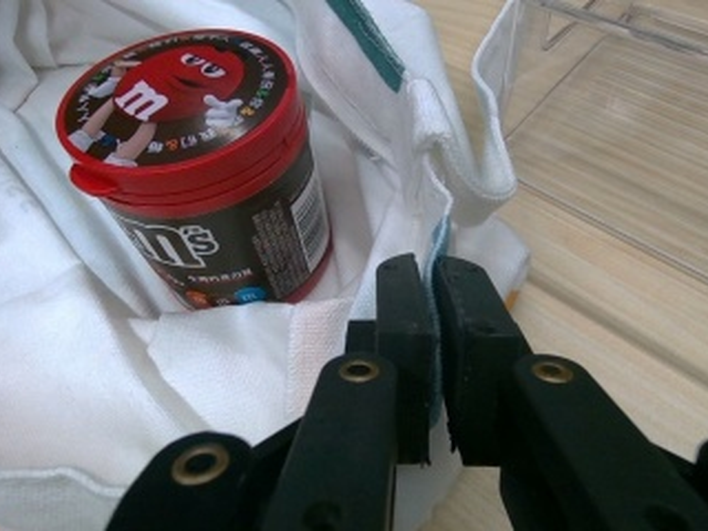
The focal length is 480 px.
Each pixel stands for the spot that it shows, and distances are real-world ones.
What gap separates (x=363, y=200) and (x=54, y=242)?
0.119m

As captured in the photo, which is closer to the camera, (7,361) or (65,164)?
(7,361)

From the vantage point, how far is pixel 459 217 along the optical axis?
143 mm

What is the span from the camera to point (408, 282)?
9.3cm

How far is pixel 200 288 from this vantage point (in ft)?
0.512

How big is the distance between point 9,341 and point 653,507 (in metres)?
0.180

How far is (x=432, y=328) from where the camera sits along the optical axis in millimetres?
77

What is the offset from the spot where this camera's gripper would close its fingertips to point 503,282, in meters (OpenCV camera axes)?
(0.031, -0.001, 0.036)

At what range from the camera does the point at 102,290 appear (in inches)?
6.86

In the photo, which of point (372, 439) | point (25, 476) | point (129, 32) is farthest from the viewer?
point (129, 32)

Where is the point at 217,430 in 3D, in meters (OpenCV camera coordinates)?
(-0.034, 0.041, 0.122)

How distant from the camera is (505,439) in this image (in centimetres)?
7.2

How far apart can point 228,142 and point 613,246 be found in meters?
0.144

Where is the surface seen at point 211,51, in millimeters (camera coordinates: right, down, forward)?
(-41, -61, 140)

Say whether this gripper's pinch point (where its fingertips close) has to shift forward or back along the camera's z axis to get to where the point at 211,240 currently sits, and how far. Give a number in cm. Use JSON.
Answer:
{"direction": "forward", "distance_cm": 2.4}

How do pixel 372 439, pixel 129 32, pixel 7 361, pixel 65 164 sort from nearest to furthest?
pixel 372 439 < pixel 7 361 < pixel 65 164 < pixel 129 32

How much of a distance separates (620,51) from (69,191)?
27.2 centimetres

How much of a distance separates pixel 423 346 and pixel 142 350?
0.340 ft

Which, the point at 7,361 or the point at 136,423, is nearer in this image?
the point at 136,423

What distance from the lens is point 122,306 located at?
0.565ft

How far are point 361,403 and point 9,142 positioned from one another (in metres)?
0.242

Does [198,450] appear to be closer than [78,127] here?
Yes

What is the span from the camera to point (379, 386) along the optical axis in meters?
0.066

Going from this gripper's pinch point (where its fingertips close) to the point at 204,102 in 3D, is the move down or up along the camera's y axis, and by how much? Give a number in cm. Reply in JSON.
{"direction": "up", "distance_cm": 4.8}

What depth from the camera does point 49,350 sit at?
0.502 ft

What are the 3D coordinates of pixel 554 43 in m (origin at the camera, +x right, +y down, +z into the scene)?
(0.106, -0.118, 0.247)

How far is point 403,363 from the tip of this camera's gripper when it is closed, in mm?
37
